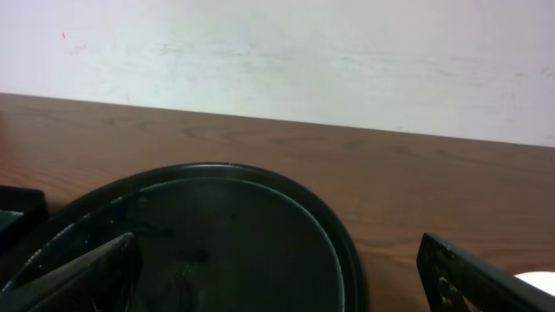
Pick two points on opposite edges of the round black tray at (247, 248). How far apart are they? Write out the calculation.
Actual size: about 35.1 cm
Opposite edges: (28, 236), (349, 237)
Apparent size = sqrt((349 - 28)^2 + (237 - 236)^2) = 321 px
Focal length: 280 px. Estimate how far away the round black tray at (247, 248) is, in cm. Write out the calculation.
Distance = focal length * actual size / apparent size = 280 * 35.1 / 321 = 30.6 cm
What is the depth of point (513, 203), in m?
0.375
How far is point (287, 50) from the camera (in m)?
0.554
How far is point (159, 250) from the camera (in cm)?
30.6
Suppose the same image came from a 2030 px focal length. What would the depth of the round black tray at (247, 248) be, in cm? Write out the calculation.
Distance = focal length * actual size / apparent size = 2030 * 35.1 / 321 = 222.0 cm
